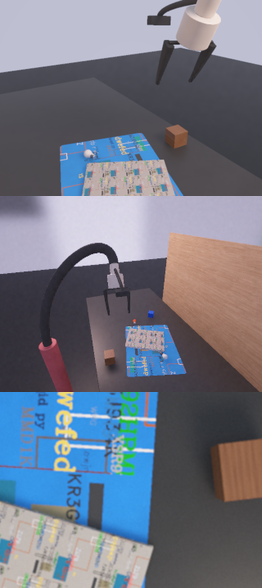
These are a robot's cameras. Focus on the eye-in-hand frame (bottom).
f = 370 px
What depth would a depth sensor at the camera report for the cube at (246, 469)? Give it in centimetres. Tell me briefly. It's about 31.3 centimetres away.
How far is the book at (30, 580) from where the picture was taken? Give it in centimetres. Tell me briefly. It's 37.3 centimetres away.
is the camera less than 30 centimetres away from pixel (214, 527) No
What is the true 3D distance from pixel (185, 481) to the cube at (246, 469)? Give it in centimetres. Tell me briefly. 7.0 centimetres or so.
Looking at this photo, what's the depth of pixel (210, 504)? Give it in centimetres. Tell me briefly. Maybe 36.6 centimetres.
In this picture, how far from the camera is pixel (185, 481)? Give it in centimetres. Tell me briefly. Depth: 36.7 centimetres.
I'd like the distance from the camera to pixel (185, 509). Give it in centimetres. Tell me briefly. 36.8 centimetres or so.
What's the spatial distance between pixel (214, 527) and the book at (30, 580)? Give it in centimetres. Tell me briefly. It comes to 19.5 centimetres.
